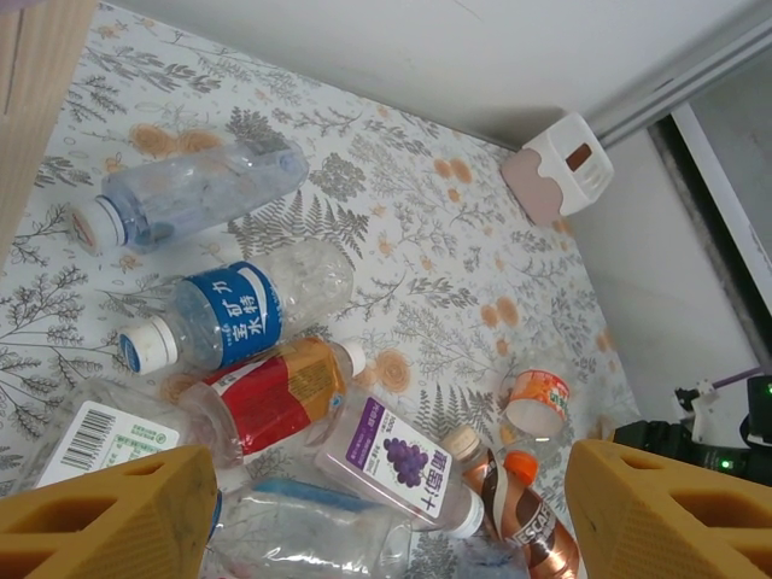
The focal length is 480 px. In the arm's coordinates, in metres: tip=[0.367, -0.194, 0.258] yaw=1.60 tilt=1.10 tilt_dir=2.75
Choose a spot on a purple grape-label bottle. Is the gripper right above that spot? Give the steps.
Purple grape-label bottle: at (404, 465)
Spot straight below the gripper: (120, 524)
Offset right in the image ≈ 0.178 m
Offset up in the image ≈ 0.044 m
Image right, in the arm's axes = (cos(yaw), sin(yaw)) = (cos(1.60), sin(1.60)) = (-0.029, 1.000)
Image up, in the arm's axes = (-sin(yaw), cos(yaw)) = (-1.000, -0.029)
Move = offset right × image right + offset up × image up = 0.178 × (-0.029, 1.000) + 0.044 × (-1.000, -0.029) = (-0.049, 0.177) m
New position = tip + move = (0.367, -0.194) + (-0.049, 0.177) = (0.318, -0.017) m
Length of the move = √((-0.049)² + 0.177²) = 0.184 m
Lined up (within 0.02 m)? 0.184 ≥ 0.02, so no
